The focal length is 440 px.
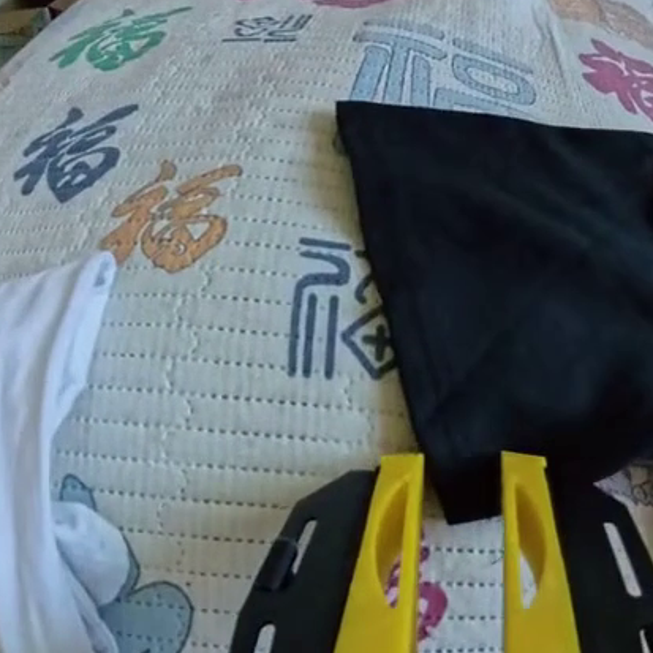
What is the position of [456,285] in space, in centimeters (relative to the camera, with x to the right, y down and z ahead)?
(5.9, -2.0, 20.2)

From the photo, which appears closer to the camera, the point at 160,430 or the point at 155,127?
the point at 160,430

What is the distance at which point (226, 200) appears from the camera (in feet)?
0.744

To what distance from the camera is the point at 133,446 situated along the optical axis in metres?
0.175

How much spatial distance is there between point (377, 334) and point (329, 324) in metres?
0.021

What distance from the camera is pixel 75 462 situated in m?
0.173

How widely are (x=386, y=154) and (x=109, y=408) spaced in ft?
0.595

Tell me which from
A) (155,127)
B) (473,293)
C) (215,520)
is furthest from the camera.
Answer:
(155,127)

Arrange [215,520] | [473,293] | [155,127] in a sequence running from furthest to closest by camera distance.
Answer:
1. [155,127]
2. [473,293]
3. [215,520]

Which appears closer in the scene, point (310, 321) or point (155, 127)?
point (310, 321)

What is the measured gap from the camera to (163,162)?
244 mm

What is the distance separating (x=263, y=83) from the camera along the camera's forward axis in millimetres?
275

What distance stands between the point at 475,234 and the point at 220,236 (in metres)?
0.123

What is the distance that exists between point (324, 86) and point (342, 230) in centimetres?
12.1

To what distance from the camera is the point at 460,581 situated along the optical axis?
0.150 metres

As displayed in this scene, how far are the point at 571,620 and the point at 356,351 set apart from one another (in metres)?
0.143

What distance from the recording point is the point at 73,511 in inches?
5.80

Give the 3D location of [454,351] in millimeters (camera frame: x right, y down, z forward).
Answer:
(55, 10, 188)

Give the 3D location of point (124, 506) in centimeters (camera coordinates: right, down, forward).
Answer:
(-8.5, 6.6, 16.5)

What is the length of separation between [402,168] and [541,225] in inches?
3.12

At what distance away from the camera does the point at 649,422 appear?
6.31 inches

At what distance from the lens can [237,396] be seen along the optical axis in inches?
7.18

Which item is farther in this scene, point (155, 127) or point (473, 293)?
point (155, 127)
